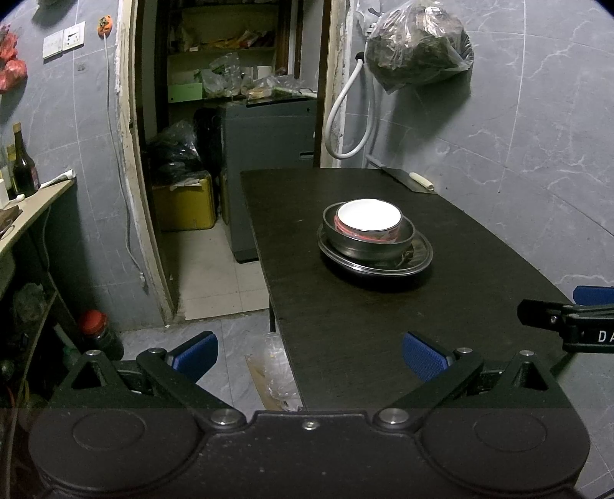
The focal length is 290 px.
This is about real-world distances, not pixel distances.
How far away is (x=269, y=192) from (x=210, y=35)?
6.063 ft

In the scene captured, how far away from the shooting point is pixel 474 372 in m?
0.079

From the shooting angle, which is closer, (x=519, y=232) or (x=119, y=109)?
(x=519, y=232)

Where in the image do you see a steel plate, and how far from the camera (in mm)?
(416,258), 376 mm

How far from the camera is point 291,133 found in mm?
1290

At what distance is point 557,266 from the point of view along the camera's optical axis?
15.22 inches

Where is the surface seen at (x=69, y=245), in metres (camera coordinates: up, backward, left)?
(0.075, -0.833, 0.956)

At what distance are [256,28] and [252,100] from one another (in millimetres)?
931

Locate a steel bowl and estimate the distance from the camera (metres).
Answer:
(365,246), 0.342 metres

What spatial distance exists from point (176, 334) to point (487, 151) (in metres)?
1.344

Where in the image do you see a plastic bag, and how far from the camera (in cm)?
(418,50), 46.9 cm

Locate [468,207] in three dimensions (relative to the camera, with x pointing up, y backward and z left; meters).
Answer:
(0.136, -0.603, -0.375)

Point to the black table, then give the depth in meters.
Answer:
(345, 326), 0.305 meters

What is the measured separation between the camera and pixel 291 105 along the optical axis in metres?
1.219

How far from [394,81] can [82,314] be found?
4.606 feet

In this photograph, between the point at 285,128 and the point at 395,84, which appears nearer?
the point at 395,84

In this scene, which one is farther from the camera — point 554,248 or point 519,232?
point 519,232

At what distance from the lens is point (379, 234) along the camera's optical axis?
351mm

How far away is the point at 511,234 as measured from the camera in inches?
19.37

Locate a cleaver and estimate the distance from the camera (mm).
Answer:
(410, 182), 730 mm

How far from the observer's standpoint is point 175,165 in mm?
1618

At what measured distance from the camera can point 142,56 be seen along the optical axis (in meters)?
1.325

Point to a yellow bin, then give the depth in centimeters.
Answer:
(184,207), 177.7 centimeters
